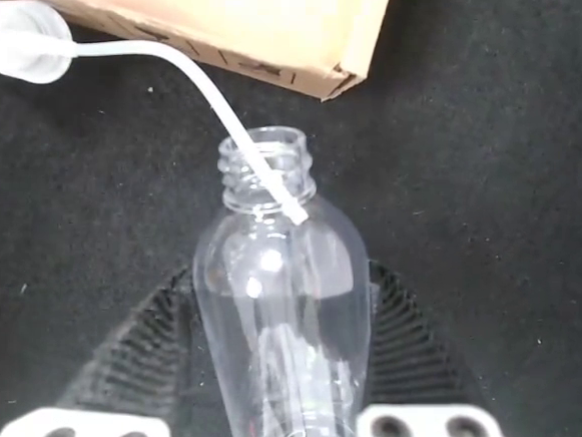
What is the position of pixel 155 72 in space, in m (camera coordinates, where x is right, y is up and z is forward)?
(-0.050, 0.054, 0.168)

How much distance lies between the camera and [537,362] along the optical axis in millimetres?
188

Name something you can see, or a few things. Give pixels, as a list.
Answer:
- uncapped clear bottle (274,314)

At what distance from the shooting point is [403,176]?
0.578ft

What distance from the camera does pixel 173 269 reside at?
0.176 meters

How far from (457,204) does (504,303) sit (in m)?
0.045

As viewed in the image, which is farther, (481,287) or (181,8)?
(481,287)

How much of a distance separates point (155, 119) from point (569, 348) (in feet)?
0.616

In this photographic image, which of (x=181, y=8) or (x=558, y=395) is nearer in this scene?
(x=181, y=8)

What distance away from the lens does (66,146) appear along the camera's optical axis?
0.170 meters

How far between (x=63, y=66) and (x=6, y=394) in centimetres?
13.2

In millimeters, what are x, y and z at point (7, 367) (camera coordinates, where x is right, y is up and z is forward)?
(-114, -60, 181)

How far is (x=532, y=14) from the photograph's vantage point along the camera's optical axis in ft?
0.559

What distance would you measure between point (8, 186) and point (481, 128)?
7.11 inches

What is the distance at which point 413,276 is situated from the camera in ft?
0.596

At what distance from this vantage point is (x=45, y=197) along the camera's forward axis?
17.2cm

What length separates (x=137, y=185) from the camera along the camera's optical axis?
0.173 m
